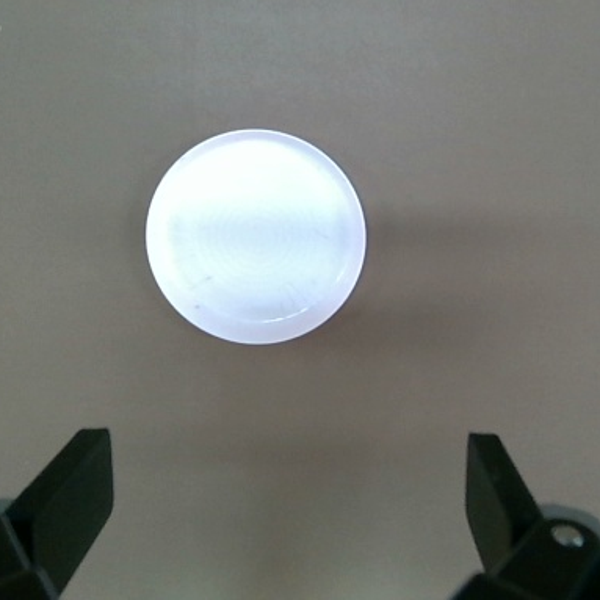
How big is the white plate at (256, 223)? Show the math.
Actual size ≈ 18.4 cm
Opposite edges: (146, 237), (364, 237)
Size in the image = 364 − 146 = 218 px
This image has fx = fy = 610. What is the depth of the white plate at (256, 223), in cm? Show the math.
Depth = focal length × actual size ÷ size in the image = 610 × 18.4 ÷ 218 = 51.5 cm
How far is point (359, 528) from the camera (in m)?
0.576
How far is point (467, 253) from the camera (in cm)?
54.0
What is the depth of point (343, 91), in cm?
51.5
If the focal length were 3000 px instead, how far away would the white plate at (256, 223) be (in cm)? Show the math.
Depth = focal length × actual size ÷ size in the image = 3000 × 18.4 ÷ 218 = 253.2 cm
